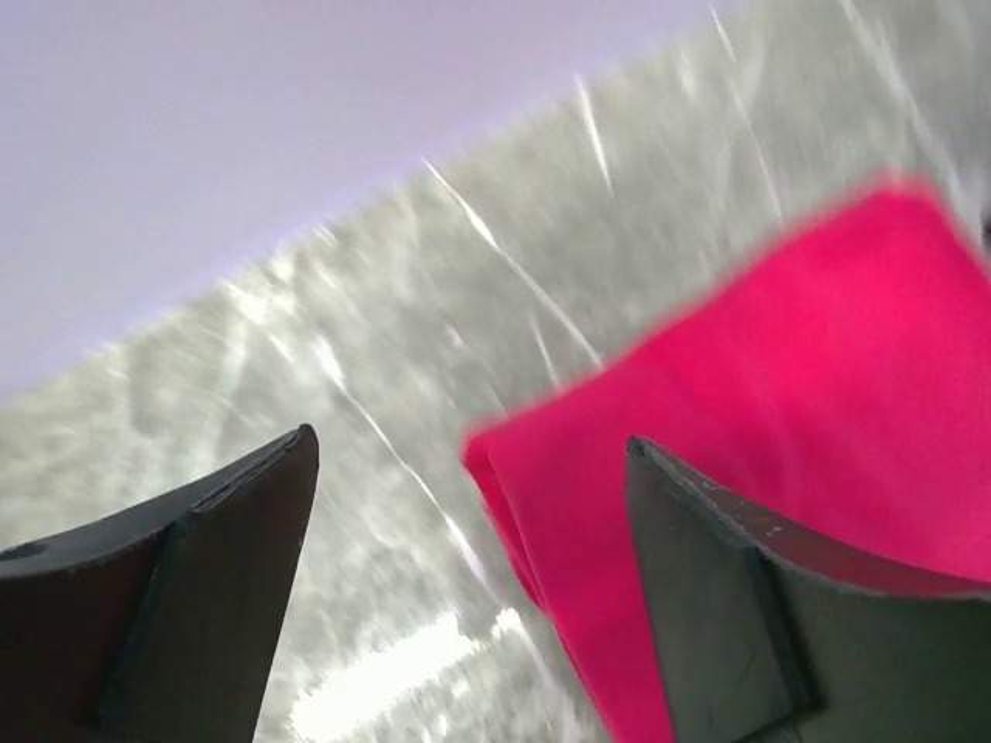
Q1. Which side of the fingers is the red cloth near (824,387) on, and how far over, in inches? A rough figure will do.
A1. 5in right

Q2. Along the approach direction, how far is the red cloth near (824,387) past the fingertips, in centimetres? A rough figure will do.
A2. 6cm

